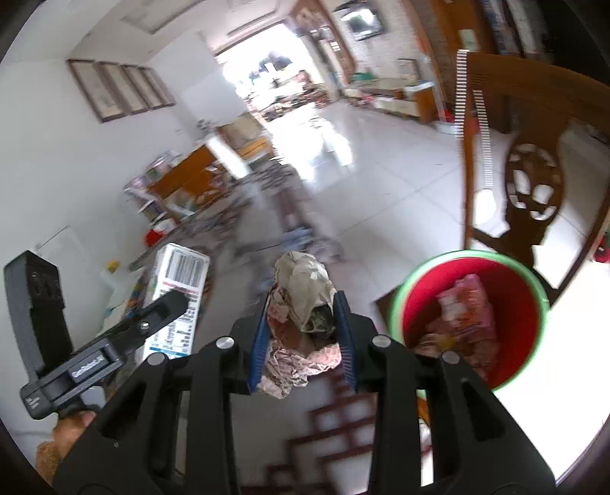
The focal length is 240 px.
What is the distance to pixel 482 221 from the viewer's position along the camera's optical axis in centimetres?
52.9

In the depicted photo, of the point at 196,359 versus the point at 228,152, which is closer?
the point at 196,359

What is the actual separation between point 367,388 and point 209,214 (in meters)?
0.776

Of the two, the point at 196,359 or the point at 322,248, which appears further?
the point at 322,248

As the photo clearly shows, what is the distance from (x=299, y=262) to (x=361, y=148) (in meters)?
2.363

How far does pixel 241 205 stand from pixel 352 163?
5.539 ft

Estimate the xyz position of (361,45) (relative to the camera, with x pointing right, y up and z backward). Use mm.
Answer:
(844, 2778, -2435)

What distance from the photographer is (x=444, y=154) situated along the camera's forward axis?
60.63 inches

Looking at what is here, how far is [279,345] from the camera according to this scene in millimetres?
112

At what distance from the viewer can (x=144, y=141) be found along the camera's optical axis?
1.522 metres

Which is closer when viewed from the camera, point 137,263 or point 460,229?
point 137,263

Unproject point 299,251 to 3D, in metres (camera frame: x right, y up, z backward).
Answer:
(-0.005, -0.020, -0.395)

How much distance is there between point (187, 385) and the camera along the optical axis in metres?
0.061

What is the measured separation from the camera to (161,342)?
13.6 centimetres

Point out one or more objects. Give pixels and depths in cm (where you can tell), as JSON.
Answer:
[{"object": "bin", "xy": [471, 320], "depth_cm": 30.9}, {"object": "chair", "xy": [534, 182]}]

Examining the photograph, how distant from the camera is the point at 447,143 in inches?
63.23

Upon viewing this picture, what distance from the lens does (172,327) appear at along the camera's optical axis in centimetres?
14.3

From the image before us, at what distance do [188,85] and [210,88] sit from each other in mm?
368
